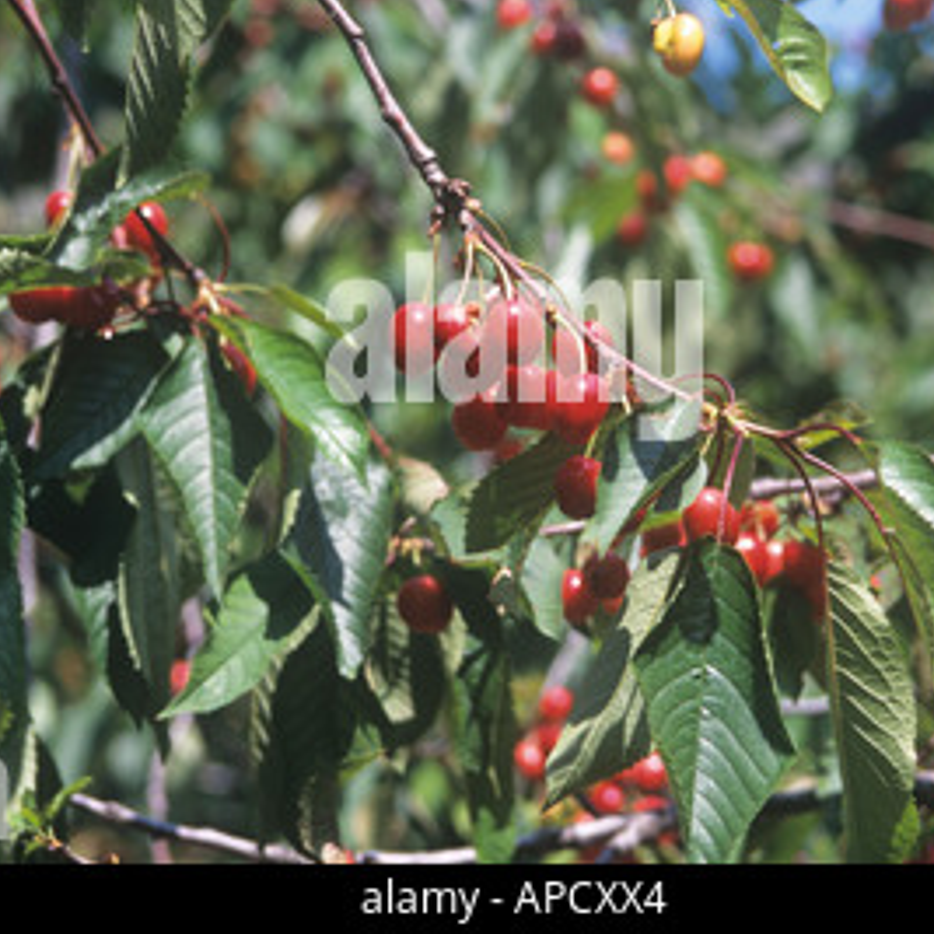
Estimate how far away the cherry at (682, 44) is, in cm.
130.9
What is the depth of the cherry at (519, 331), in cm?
127.3
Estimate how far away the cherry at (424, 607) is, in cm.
136.2
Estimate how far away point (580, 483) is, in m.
1.281
